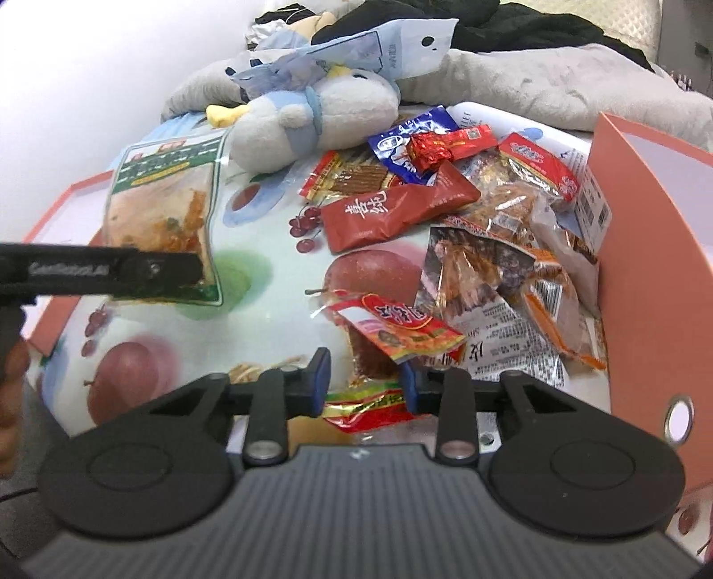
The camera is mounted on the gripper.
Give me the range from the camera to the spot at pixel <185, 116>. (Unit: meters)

I'd estimate 0.664 meters.

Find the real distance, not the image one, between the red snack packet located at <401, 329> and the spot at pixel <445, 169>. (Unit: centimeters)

My estimate is 22.9 centimeters.

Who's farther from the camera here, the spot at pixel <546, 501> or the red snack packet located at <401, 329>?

The red snack packet located at <401, 329> is more distant.

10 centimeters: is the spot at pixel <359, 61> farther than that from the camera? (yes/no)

Yes

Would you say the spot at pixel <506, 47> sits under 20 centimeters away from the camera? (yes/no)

No

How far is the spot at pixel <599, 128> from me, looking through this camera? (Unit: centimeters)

22.4 centimeters or so.

